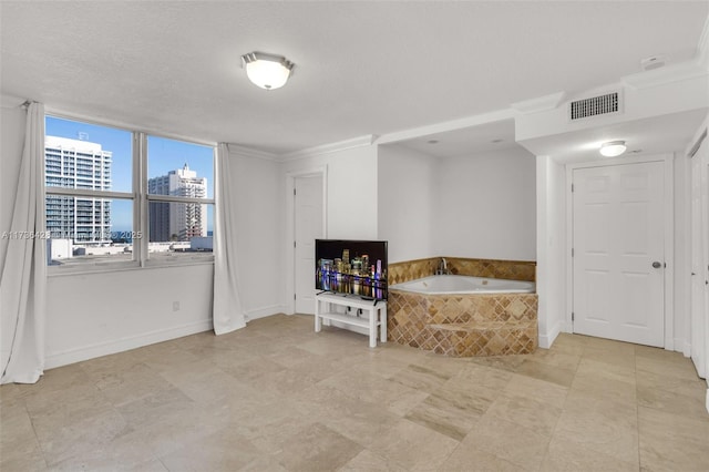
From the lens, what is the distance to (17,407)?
2617 mm

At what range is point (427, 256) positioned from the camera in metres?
5.13

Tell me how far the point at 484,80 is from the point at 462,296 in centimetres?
220

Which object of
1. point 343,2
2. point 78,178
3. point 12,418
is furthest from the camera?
point 78,178

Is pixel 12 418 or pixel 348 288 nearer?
pixel 12 418

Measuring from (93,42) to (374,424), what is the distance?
120 inches

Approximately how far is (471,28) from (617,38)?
92 centimetres

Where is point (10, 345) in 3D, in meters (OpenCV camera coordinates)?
(-3.05, 0.97, 3.07)

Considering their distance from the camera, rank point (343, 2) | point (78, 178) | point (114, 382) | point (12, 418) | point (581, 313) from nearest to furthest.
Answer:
point (343, 2), point (12, 418), point (114, 382), point (78, 178), point (581, 313)

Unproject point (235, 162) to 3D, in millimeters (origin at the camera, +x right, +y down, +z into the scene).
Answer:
(-1687, -1043, 4895)

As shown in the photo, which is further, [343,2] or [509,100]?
[509,100]

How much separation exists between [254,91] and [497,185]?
349 centimetres

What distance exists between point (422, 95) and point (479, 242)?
2.69 meters

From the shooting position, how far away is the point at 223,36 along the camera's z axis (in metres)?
2.09

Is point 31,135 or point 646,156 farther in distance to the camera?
point 646,156

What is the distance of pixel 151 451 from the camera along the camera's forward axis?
6.83ft

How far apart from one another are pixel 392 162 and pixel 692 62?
9.30 ft

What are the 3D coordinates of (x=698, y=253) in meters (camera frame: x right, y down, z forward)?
(3.15, 0.16, 3.17)

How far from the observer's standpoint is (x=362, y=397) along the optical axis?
2.74 metres

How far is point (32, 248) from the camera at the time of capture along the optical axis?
10.5 ft

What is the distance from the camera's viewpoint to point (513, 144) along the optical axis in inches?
178

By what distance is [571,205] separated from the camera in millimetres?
4277

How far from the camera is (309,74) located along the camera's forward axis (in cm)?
262
